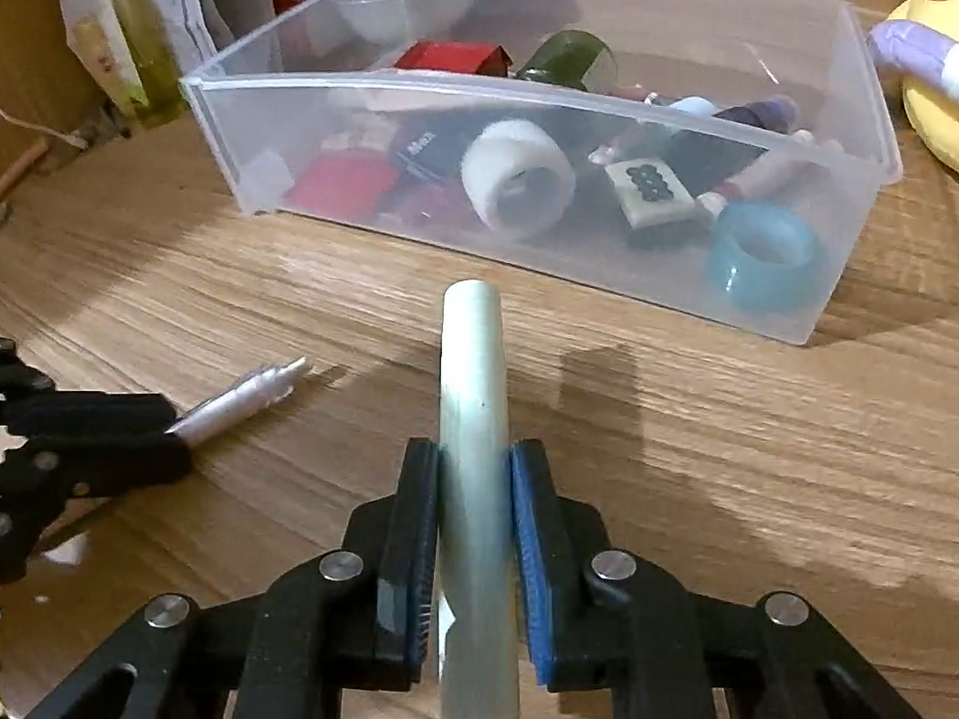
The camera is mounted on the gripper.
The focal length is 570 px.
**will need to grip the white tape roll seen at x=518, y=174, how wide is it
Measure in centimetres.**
3.7

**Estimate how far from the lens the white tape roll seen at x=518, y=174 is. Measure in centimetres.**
17.0

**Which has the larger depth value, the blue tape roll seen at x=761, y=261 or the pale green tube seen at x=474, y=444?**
blue tape roll

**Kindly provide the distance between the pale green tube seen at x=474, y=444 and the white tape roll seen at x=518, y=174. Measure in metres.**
0.089

